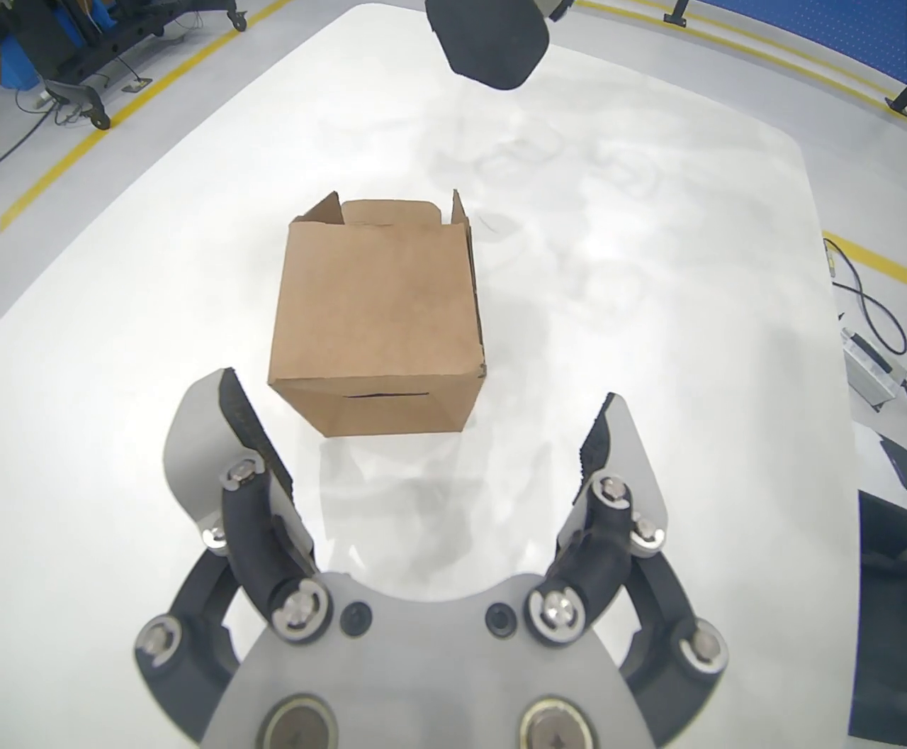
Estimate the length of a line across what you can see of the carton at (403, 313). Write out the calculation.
Real size ~ 7.8 cm
Endpoints: (277, 314), (478, 313)
Apparent size = sqrt((478 - 277)**2 + (314 - 313)**2) = 201 px
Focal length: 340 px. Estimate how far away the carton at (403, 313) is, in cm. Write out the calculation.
Depth = focal length * real size / apparent size = 340 * 7.8 / 201 = 13.2 cm
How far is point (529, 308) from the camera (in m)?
0.237
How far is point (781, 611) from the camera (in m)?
0.166
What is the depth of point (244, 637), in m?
0.149
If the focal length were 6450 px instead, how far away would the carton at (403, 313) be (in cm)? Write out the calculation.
Depth = focal length * real size / apparent size = 6450 * 7.8 / 201 = 250.3 cm
